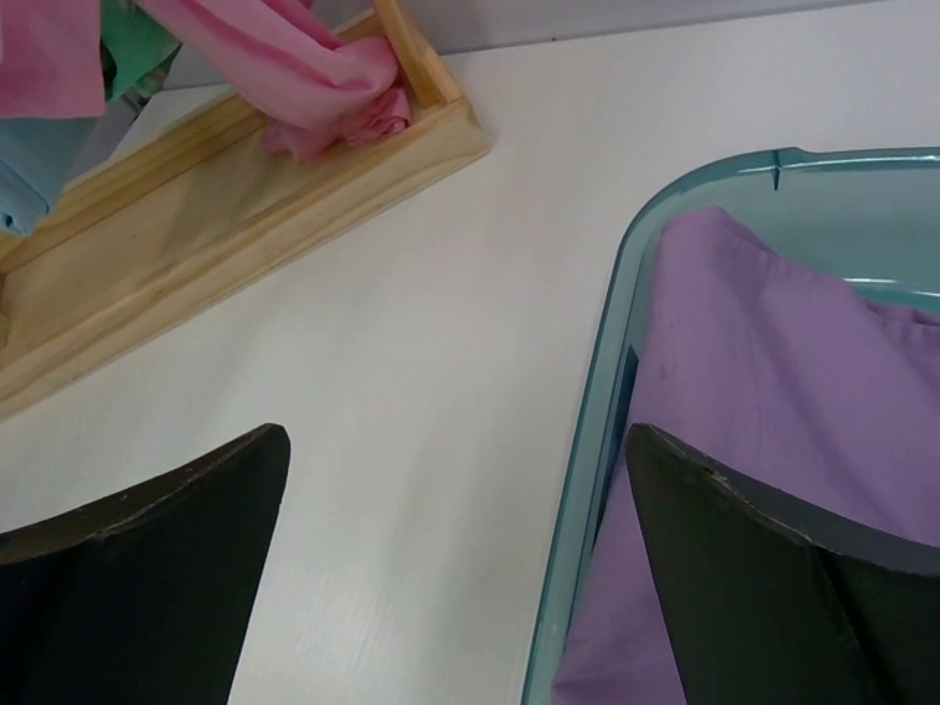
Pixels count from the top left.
* **the purple cloth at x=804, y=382 forward separation from fingertips along the gripper's pointing direction:** 73 millimeters
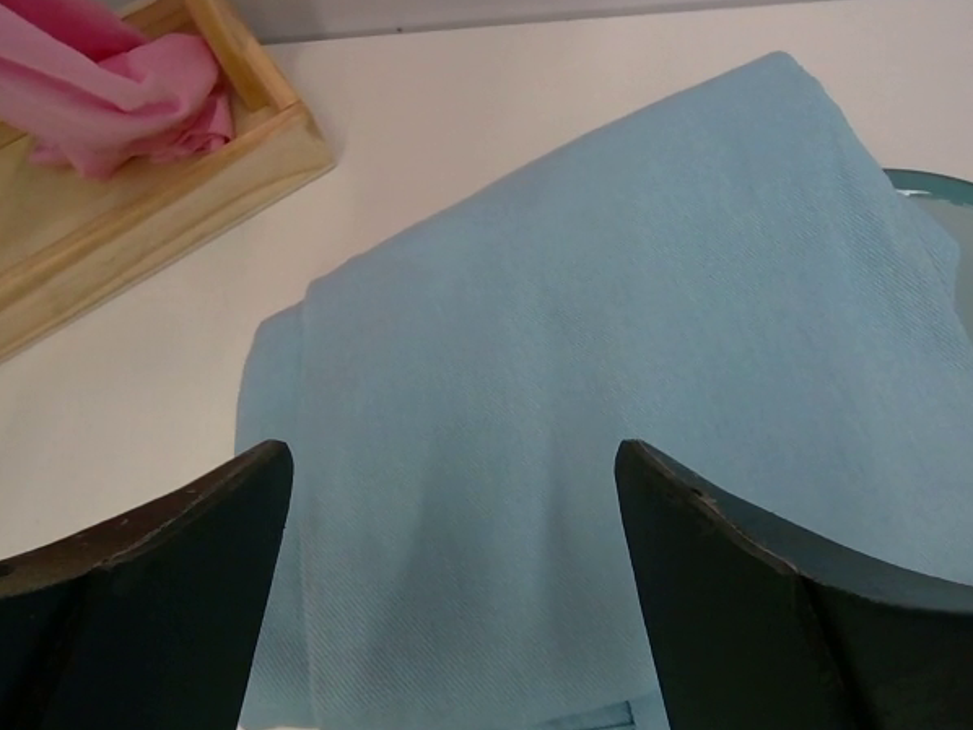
* **the pink garment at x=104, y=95 forward separation from fingertips along the gripper's pointing direction:** 277 millimeters
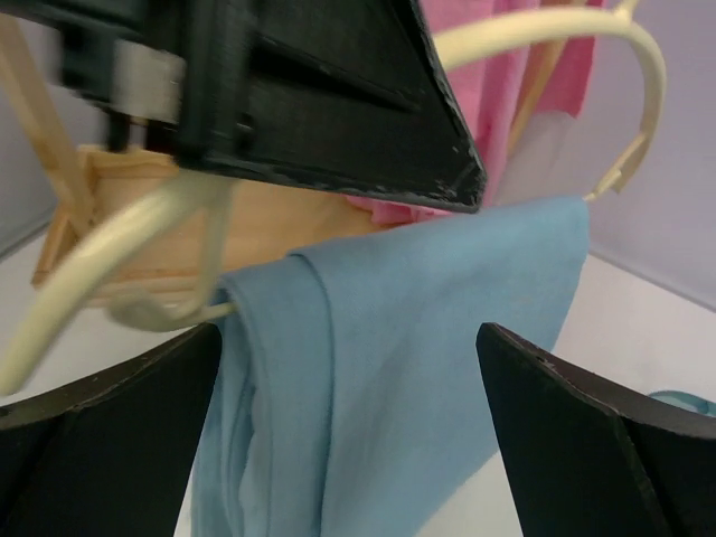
* **the pink garment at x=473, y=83 forward separation from fingertips along the gripper's pointing direction:** 171 millimeters
